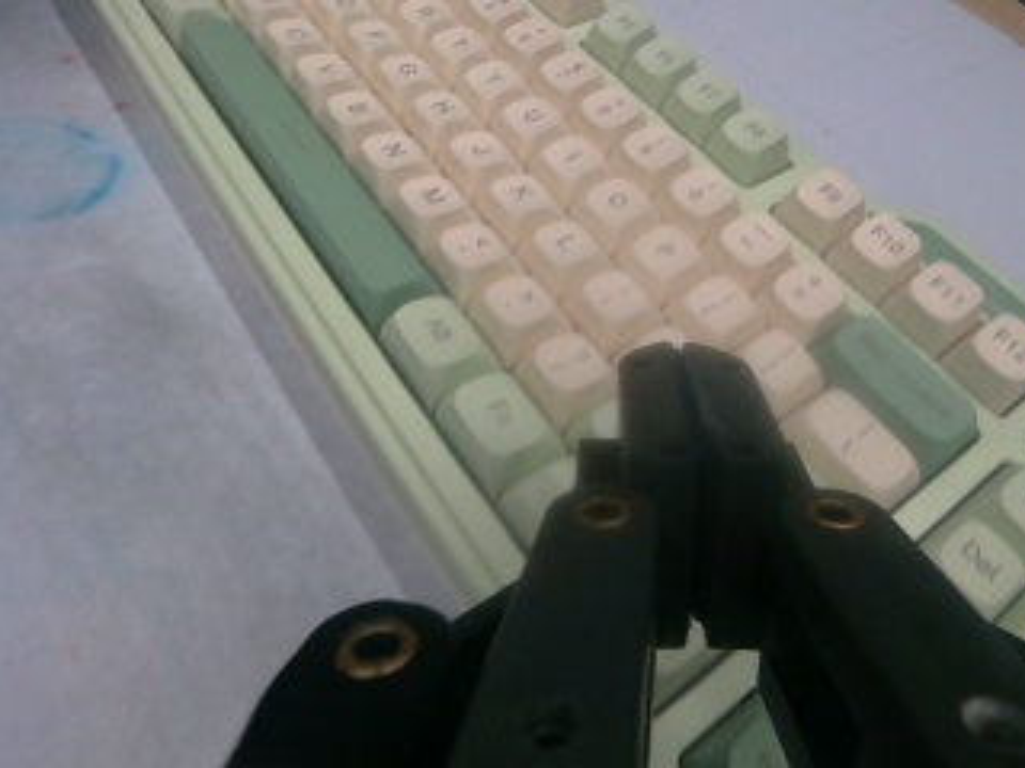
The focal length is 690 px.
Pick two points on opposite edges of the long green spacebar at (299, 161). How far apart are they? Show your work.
True size ~ 1.7 cm
Edge pixels: (270, 183), (327, 142)
Apparent size = sqrt((327 - 270)**2 + (183 - 142)**2) = 70 px
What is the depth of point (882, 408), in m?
0.145
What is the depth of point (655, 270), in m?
0.159
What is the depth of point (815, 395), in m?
0.147
